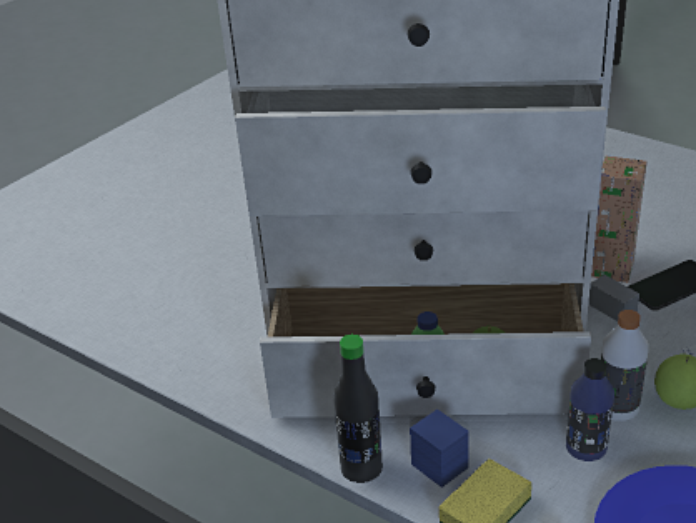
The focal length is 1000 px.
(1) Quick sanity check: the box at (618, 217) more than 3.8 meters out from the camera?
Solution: No.
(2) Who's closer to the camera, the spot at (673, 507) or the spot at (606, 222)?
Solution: The spot at (673, 507).
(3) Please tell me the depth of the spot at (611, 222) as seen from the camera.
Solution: 1.67 meters.
